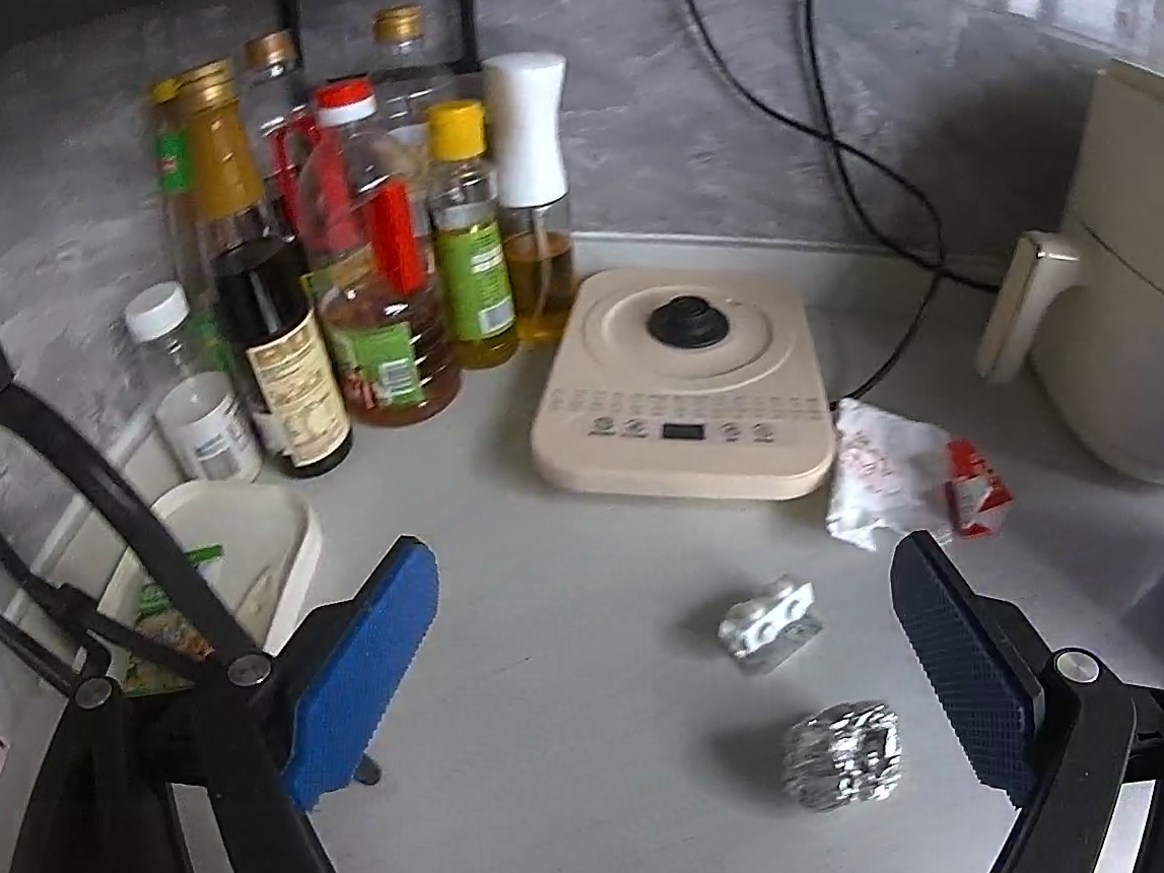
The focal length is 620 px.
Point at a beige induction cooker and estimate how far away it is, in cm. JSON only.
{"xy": [685, 383], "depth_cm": 37.9}
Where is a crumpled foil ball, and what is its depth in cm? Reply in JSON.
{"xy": [842, 755], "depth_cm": 19.1}
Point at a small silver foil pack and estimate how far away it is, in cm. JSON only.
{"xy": [769, 621], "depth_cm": 25.3}
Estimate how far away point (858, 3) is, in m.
0.372
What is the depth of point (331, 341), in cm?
34.6
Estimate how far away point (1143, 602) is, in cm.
25.9
